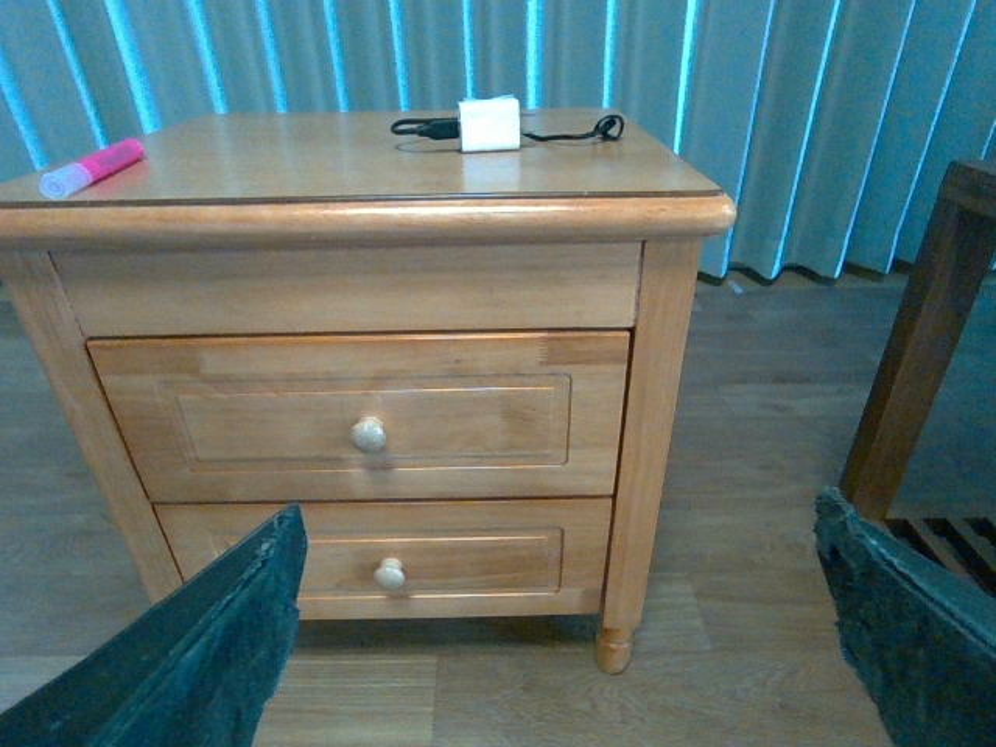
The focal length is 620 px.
Input: How long is it, the drawer at [483, 416]?
Output: Roughly 368 mm.
